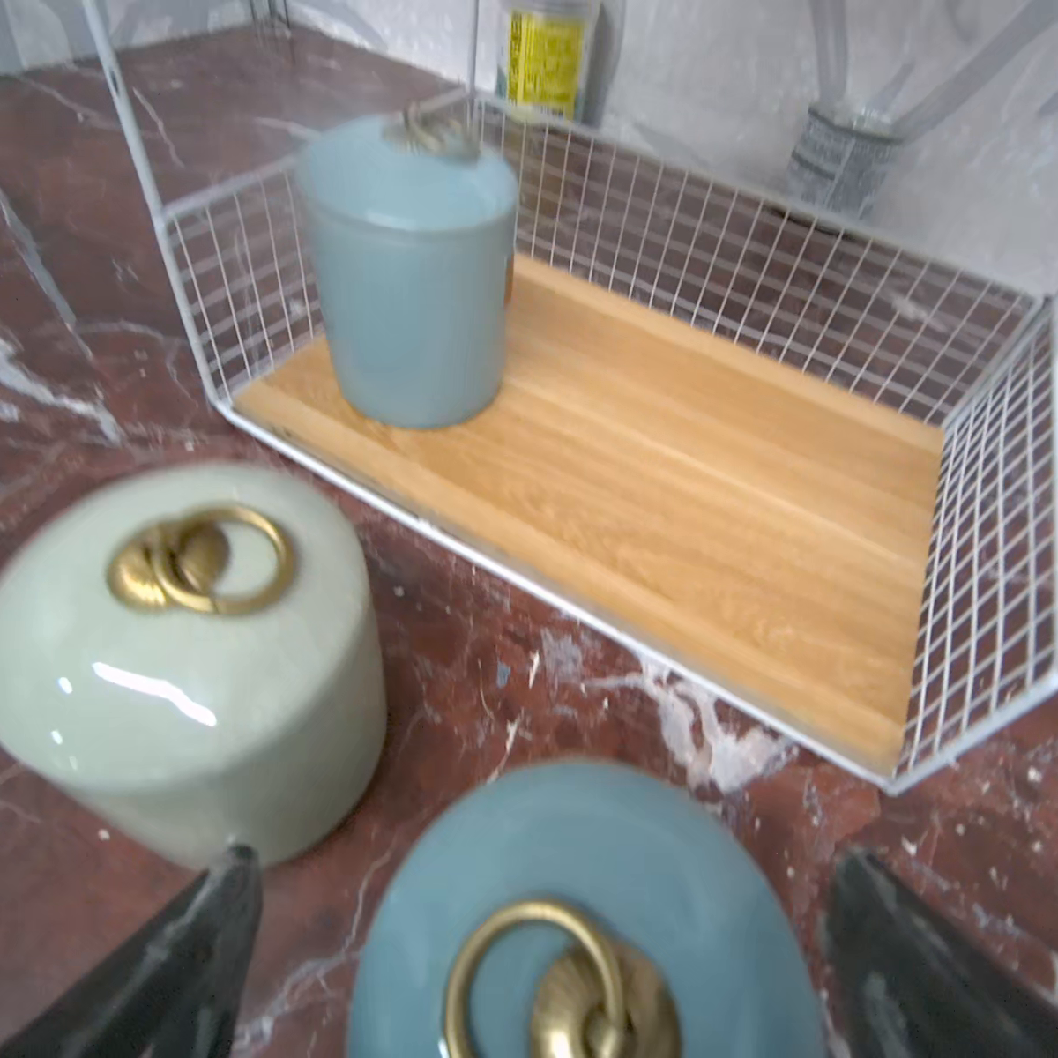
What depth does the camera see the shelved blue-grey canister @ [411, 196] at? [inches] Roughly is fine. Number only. 8
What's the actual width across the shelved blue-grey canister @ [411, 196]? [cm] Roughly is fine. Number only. 8
